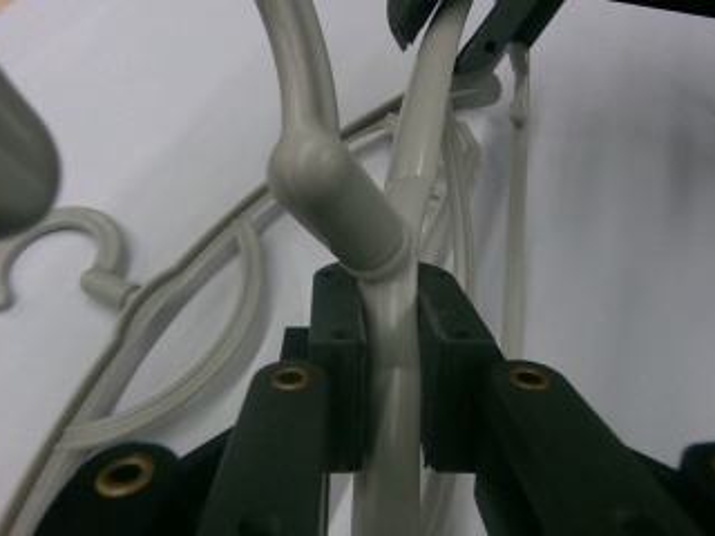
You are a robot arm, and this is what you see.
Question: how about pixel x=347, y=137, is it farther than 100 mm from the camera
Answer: Yes.

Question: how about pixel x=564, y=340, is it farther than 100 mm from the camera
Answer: Yes.

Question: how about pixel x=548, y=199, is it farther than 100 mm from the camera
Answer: Yes.

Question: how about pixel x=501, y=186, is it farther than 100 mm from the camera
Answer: Yes.

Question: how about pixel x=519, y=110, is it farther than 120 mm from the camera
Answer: Yes.

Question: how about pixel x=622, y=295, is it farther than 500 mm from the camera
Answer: No.

